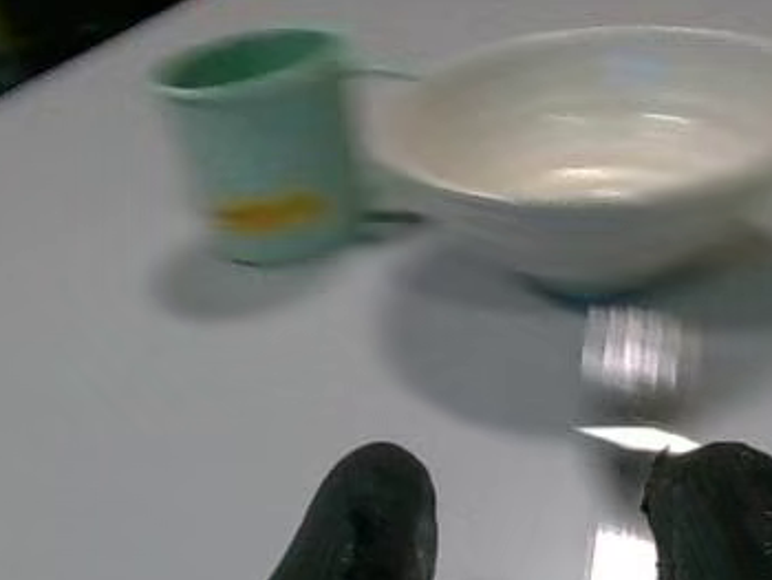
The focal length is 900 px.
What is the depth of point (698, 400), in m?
0.293
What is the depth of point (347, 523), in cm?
7.9
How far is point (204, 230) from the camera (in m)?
0.435
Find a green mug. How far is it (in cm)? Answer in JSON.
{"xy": [261, 111], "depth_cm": 35.9}
